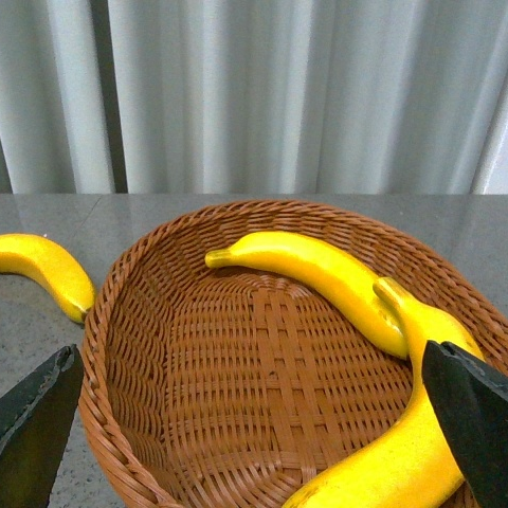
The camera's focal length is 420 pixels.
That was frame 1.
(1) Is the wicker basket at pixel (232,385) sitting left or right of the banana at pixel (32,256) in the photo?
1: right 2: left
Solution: 1: right
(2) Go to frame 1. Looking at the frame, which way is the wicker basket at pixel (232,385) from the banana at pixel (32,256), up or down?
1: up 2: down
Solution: 2: down
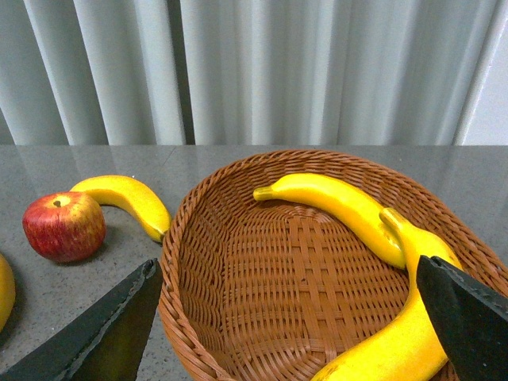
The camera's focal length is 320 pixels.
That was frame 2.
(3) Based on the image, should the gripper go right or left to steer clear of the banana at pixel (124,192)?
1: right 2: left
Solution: 1: right
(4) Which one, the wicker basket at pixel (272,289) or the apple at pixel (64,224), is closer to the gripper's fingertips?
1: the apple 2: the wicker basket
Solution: 2: the wicker basket
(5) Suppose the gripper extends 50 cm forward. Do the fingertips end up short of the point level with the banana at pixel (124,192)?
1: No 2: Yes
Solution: 1: No
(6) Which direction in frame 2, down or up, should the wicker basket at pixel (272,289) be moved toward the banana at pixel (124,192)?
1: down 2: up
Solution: 2: up
